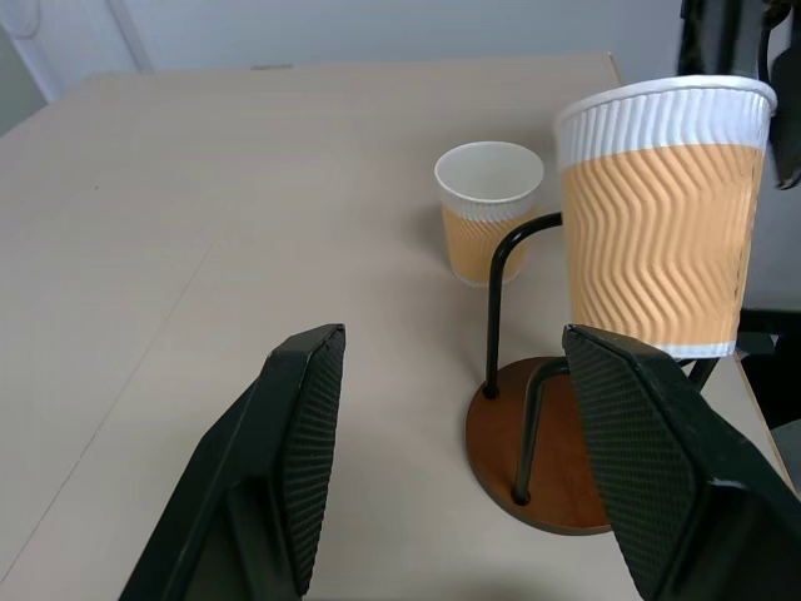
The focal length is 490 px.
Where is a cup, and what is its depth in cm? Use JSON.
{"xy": [488, 180], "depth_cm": 36.2}
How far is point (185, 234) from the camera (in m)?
0.448
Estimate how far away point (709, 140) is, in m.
0.154
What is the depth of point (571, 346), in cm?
10.5
